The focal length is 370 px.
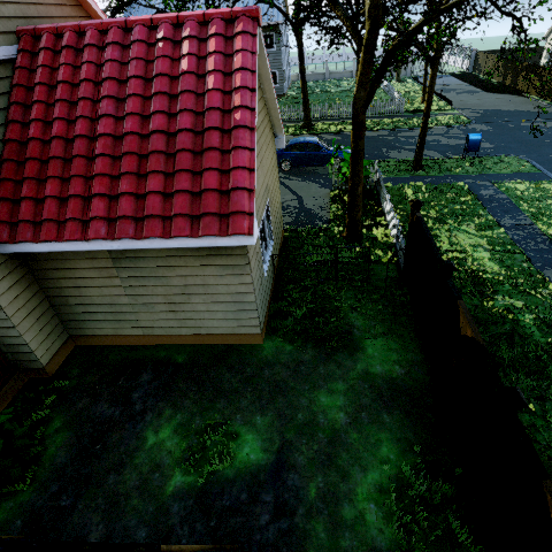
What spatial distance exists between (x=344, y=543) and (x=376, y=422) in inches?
87.0

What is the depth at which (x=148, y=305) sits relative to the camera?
349 inches

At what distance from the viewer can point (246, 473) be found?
21.0 ft

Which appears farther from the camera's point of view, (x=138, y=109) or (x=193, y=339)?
(x=193, y=339)

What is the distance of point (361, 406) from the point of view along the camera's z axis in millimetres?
7202

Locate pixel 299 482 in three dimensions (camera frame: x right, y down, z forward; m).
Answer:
(0.41, 3.56, 6.10)

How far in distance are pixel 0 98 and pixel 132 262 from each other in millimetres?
4227

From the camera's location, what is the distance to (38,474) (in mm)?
6908

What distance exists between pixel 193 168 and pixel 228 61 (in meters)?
2.39

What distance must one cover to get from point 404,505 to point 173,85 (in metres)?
8.89

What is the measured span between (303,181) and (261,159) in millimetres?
9463

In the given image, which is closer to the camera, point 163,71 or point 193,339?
point 163,71

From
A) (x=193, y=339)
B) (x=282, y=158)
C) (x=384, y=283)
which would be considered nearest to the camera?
(x=193, y=339)

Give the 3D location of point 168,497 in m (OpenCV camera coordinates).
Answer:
(-1.86, 3.84, 6.25)

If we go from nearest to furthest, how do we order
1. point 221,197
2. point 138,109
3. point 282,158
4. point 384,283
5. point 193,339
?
1. point 221,197
2. point 138,109
3. point 193,339
4. point 384,283
5. point 282,158

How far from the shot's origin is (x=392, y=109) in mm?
29498

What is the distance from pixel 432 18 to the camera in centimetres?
935

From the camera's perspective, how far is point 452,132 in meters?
24.4

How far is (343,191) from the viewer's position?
17.1m

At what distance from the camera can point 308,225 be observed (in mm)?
14188

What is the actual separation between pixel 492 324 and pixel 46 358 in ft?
35.7

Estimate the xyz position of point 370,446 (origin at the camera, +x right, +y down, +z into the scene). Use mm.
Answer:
(1742, 3140, 6467)
